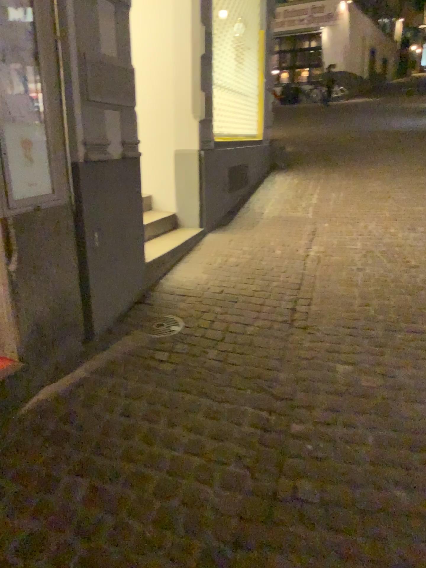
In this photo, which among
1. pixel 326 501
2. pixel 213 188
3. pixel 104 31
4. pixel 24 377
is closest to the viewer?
pixel 326 501

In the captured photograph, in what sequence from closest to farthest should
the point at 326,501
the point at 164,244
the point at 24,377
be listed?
the point at 326,501, the point at 24,377, the point at 164,244

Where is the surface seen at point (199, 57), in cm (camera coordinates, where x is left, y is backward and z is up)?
(11, -416, 195)

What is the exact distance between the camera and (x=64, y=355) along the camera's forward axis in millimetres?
2393

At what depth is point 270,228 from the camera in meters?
4.69

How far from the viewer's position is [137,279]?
3.14m

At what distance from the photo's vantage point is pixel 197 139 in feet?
14.3

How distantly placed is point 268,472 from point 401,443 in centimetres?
58

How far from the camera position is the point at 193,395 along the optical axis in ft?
7.36

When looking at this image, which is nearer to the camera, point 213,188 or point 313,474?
point 313,474

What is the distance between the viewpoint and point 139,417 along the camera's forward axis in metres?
2.08

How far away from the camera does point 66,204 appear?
7.73ft

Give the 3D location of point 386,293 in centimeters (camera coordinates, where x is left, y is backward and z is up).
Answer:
(-121, -326, -10)

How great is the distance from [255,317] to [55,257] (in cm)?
130

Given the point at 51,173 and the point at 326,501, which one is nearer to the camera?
the point at 326,501

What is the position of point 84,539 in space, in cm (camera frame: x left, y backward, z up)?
(42, -153, -85)

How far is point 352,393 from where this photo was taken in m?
2.26

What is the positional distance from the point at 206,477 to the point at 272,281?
1.92 meters

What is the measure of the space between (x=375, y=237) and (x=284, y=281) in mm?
1361

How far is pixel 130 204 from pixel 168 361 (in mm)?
1082

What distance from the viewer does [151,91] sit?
4.54 m

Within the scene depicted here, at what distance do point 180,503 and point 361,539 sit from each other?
24.4 inches

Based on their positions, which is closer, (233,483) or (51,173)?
(233,483)
